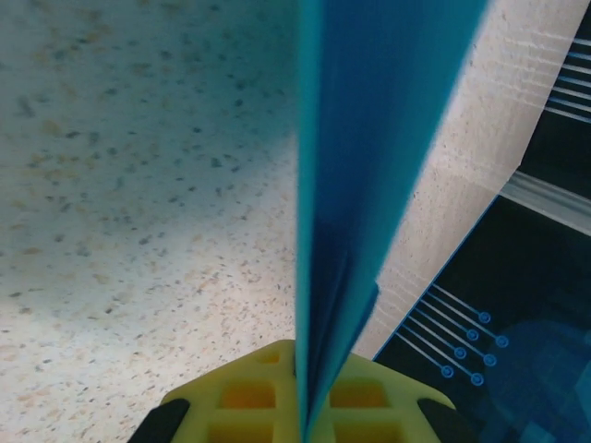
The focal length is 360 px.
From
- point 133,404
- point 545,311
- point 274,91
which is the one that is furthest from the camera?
point 545,311

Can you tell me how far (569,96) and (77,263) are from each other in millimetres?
645

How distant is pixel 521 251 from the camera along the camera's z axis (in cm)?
64.1

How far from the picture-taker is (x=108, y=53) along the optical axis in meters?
0.082

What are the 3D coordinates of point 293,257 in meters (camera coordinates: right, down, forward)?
(-0.002, 0.017, 0.196)

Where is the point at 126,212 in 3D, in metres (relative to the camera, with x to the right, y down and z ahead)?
(-0.051, -0.004, 0.107)

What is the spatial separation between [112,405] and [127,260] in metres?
0.073

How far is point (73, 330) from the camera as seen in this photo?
0.114 m

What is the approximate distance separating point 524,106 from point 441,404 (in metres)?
0.483

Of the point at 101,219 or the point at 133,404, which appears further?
the point at 133,404

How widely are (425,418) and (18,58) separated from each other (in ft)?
0.328

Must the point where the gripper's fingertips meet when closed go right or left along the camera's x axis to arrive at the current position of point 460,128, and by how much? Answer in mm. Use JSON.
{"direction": "right", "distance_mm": 133}

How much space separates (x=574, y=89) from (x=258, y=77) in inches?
22.73

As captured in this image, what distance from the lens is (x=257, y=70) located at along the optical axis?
115 millimetres

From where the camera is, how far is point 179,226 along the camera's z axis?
0.125m

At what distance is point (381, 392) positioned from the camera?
0.222ft

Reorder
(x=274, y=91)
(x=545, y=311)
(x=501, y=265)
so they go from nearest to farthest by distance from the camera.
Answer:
1. (x=274, y=91)
2. (x=545, y=311)
3. (x=501, y=265)

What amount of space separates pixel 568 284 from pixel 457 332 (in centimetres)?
20.1

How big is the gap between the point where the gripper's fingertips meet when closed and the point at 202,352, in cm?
10.0

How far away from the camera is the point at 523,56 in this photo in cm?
32.3

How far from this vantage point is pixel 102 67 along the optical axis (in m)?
0.083

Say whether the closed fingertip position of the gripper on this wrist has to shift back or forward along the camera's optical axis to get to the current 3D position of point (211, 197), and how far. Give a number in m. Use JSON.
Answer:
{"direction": "forward", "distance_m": 0.036}

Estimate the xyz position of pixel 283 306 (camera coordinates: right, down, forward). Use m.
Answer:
(-0.008, 0.050, 0.220)

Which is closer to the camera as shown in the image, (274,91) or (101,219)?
(101,219)

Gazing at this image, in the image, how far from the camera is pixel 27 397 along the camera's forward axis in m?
0.114

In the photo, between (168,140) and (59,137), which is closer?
(59,137)

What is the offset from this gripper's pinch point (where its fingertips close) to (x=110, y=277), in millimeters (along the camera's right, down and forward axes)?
(-61, -18, 21)
